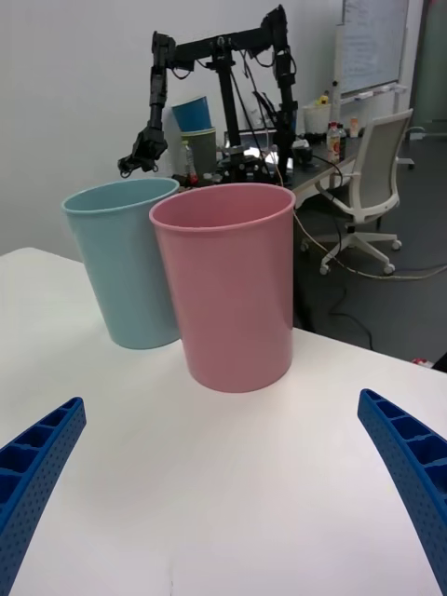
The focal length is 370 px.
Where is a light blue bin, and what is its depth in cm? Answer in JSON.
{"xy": [120, 266], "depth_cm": 48.7}
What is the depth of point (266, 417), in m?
0.42
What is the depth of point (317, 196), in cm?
239.7
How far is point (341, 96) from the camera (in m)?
2.99
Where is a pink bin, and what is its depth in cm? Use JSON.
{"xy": [229, 289], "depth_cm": 38.0}
